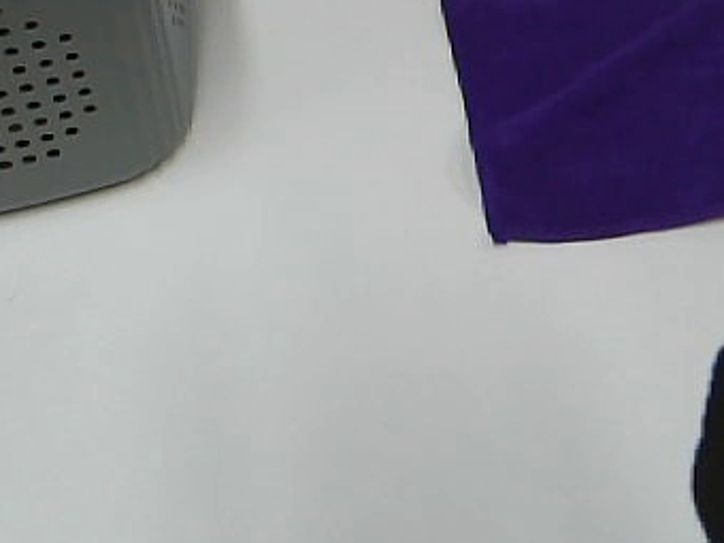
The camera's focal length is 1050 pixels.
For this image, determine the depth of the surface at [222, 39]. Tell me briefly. Depth: 0.520 m.
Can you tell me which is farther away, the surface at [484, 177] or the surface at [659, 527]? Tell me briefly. The surface at [484, 177], by depth.
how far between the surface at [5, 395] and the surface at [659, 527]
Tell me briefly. About 0.245 m apart.
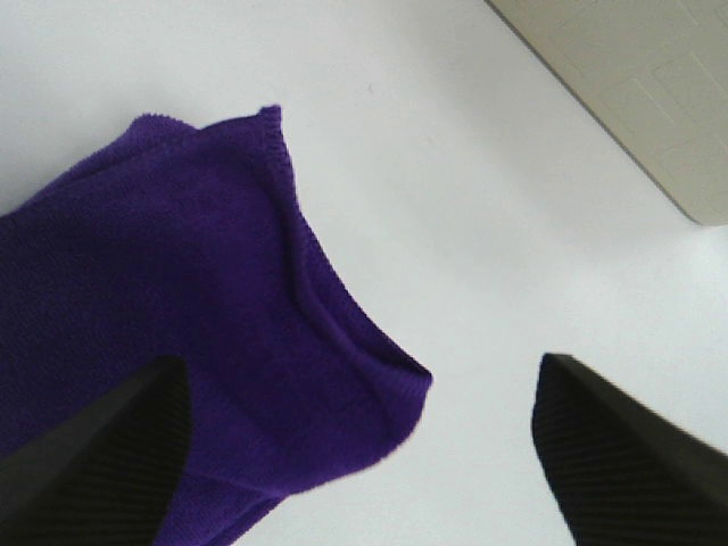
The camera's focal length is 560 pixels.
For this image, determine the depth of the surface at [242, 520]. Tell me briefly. Depth: 0.201 m.
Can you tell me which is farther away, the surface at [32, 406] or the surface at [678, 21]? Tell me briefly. The surface at [678, 21], by depth.
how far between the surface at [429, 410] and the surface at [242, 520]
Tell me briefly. About 0.090 m apart.
